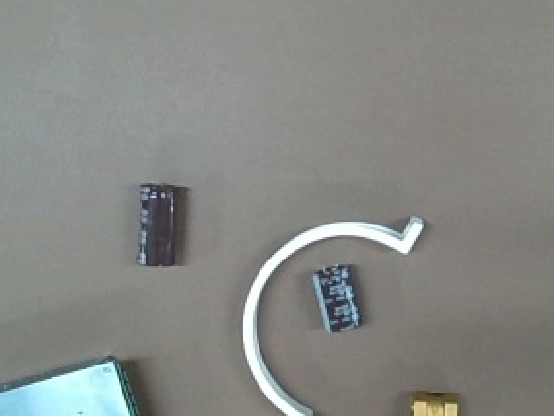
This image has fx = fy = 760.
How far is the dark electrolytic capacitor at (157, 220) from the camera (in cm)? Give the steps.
Physical size ~ 6.1 cm
Edges: (157, 183), (157, 265)
Apparent size = 265 - 183 = 82 px
Depth = focal length * physical size / apparent size = 760 * 6.1 / 82 = 56.5 cm
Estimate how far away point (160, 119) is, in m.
0.580
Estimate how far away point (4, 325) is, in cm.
59.3
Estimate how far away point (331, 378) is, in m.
0.600
